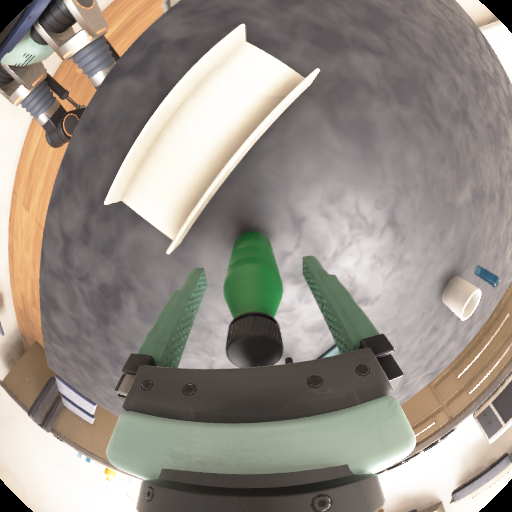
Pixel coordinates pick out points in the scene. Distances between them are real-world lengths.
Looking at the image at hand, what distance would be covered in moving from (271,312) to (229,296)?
27mm

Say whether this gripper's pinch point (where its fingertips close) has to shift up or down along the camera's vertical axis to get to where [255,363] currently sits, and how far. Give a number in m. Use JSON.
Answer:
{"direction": "down", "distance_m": 0.037}

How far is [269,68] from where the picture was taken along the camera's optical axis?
0.464ft

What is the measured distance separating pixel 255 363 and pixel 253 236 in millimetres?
120

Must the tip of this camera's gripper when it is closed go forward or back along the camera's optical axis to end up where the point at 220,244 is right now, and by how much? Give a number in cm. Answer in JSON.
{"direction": "forward", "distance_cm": 4.3}

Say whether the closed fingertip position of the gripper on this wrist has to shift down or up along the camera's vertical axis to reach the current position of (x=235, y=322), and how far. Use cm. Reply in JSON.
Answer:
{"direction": "down", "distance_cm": 1.8}

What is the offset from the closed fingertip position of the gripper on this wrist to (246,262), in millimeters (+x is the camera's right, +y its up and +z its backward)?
(-4, 8, 38)

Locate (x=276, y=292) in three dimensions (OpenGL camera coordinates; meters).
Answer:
(0.012, -0.021, -0.118)

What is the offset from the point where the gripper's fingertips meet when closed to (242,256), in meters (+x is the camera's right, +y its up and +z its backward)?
(-0.008, 0.012, 0.026)

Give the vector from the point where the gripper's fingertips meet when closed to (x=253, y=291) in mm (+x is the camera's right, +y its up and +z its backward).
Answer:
(1, -7, 59)

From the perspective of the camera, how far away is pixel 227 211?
199mm

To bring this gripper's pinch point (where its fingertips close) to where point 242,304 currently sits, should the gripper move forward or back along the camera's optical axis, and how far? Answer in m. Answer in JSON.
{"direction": "back", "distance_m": 0.063}

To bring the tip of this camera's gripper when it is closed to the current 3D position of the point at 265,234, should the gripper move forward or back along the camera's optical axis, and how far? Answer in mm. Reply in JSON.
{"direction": "forward", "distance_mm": 40}

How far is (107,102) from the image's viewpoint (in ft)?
0.470

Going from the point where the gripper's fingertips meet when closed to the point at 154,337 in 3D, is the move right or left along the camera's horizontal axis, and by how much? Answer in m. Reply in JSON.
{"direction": "left", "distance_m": 0.048}

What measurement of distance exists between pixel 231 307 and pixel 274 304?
0.024m

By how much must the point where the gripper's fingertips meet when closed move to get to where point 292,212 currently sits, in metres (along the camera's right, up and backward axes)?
(0.039, 0.056, -0.032)

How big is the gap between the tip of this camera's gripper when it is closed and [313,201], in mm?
95

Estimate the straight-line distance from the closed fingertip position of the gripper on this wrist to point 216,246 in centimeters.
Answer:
6.3

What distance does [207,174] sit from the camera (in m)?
0.182
